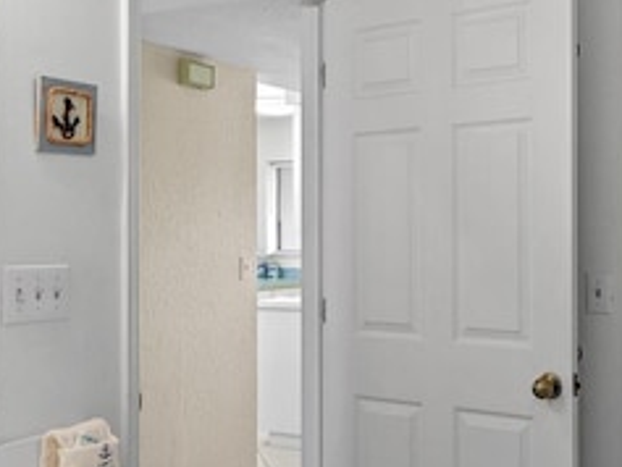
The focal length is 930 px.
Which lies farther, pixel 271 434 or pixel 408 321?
pixel 271 434

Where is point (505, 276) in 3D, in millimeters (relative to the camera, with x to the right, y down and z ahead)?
(530, 118, 2480)

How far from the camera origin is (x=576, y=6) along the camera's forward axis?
95.1 inches

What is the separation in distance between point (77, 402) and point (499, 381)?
3.62 ft

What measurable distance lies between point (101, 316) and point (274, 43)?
92.5 inches

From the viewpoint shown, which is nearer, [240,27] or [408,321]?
[408,321]

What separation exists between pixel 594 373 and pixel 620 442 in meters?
0.20

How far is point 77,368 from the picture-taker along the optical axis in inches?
81.6

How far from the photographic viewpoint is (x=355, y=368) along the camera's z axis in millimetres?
2776

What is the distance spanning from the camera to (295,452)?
225 inches

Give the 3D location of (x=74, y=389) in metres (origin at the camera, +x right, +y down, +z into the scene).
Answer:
(-0.51, 0.34, 2.07)

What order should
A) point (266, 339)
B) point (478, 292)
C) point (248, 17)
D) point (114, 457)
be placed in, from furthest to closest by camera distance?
1. point (266, 339)
2. point (248, 17)
3. point (478, 292)
4. point (114, 457)

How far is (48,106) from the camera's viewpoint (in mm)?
1993

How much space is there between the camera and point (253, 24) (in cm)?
388

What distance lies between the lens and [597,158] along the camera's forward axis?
2542 millimetres

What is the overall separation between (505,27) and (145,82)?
1927 mm

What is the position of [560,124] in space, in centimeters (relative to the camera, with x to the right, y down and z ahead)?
(65, -28, 238)

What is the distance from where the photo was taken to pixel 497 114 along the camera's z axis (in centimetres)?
249

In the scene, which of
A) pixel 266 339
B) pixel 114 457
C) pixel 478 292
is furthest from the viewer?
pixel 266 339

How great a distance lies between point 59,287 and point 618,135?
4.96 ft

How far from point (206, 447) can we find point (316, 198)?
1.84m

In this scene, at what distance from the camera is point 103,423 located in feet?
6.67
